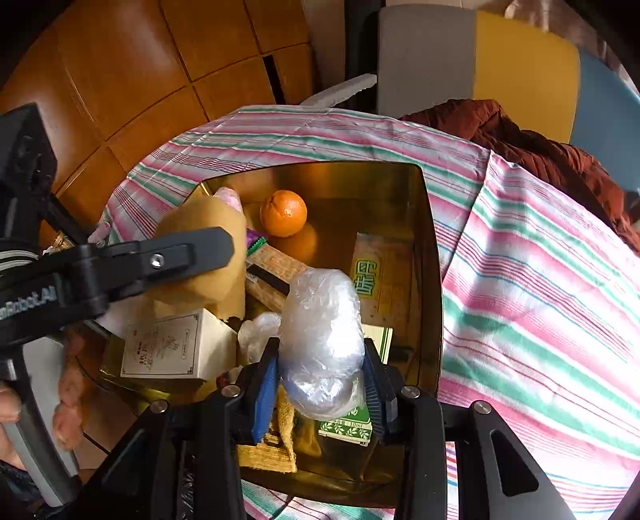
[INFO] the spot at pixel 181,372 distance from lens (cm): 13.8
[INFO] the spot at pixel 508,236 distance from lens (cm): 21.2
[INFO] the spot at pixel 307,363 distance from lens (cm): 9.1
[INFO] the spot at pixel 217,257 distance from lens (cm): 10.6
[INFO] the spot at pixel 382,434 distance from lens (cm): 6.3
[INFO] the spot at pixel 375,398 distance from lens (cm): 7.7
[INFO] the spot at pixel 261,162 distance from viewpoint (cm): 37.5
